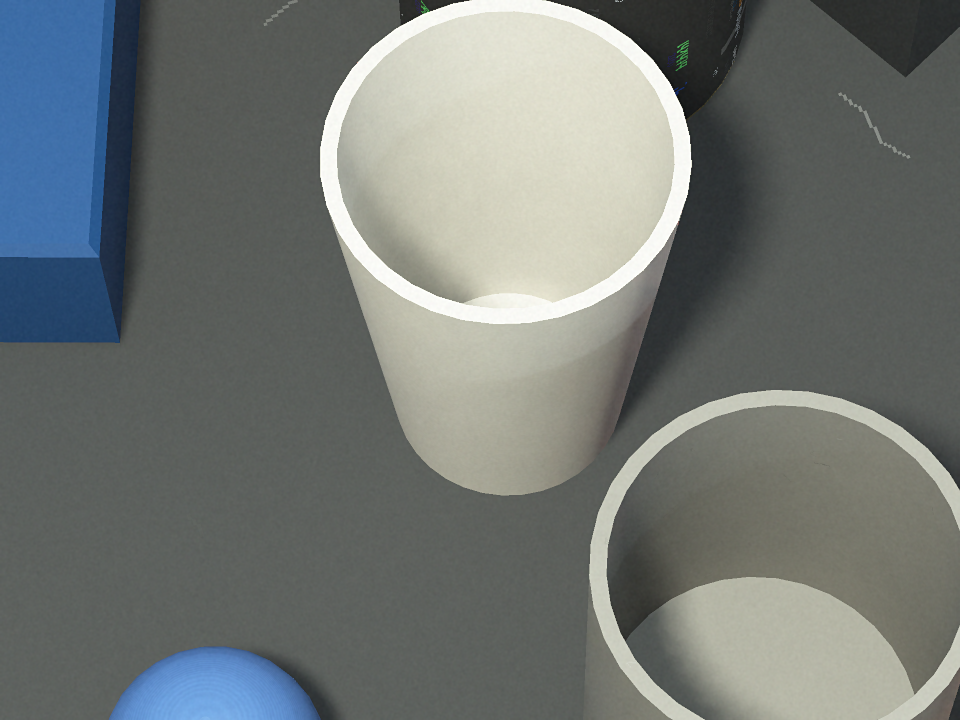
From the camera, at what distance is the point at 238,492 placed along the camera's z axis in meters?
0.715

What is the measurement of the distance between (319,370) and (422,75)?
0.303ft

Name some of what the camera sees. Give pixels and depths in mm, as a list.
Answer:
- cup (506,214): 704 mm

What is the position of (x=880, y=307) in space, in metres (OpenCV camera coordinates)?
(0.083, -0.011, 0.731)

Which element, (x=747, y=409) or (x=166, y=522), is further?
(x=166, y=522)

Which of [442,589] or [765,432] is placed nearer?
[765,432]

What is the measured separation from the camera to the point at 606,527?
61.8 centimetres

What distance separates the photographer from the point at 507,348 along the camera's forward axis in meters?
0.631

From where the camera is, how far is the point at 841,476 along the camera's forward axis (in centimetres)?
64.9

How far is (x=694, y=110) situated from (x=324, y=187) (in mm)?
137

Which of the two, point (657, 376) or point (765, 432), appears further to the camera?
point (657, 376)

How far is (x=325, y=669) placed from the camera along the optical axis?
0.699m

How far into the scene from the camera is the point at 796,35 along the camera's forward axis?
759mm

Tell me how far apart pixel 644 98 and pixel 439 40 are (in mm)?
39

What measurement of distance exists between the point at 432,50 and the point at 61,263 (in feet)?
0.307

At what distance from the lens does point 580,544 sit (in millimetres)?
709

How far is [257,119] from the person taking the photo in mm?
752

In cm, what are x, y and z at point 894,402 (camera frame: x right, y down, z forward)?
(8.5, 0.9, 72.2)
